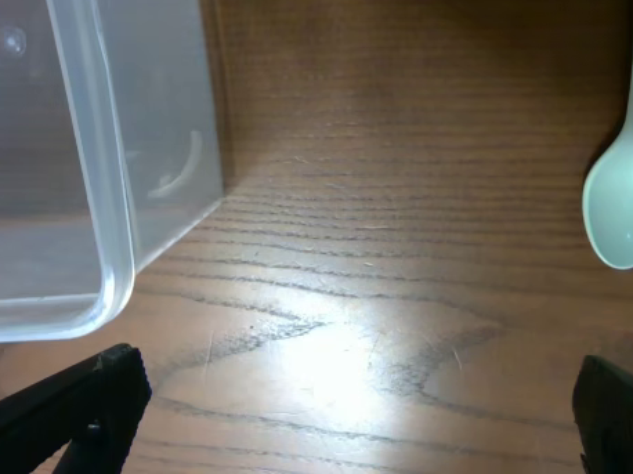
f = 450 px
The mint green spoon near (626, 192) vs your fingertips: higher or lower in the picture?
higher
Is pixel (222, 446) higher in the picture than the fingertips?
no
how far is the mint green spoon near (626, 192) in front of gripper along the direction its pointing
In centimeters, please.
roughly 9.7cm
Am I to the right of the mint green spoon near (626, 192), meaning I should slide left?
no
